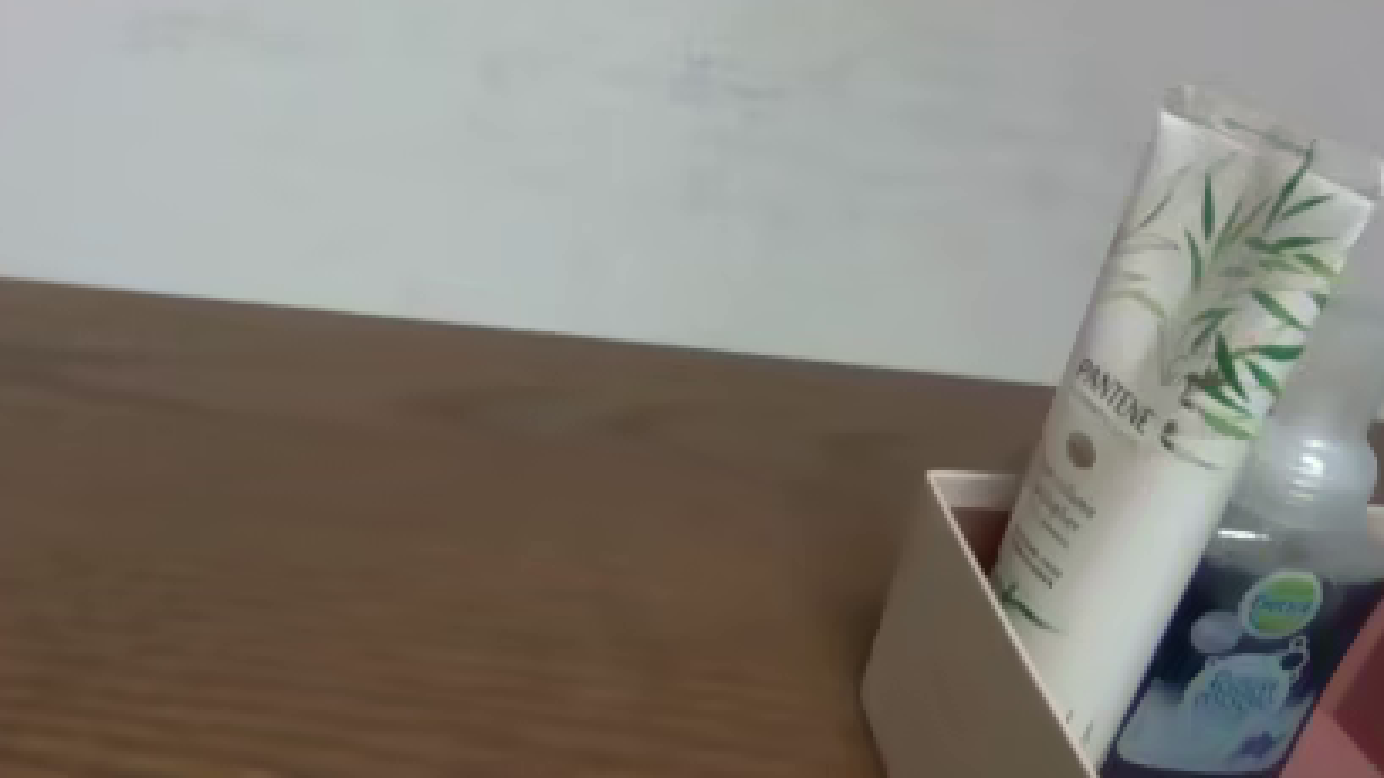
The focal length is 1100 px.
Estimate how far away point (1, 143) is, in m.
0.538
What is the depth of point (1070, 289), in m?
0.621
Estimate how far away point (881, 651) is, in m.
0.369
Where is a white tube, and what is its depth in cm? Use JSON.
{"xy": [1253, 197], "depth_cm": 24.4}
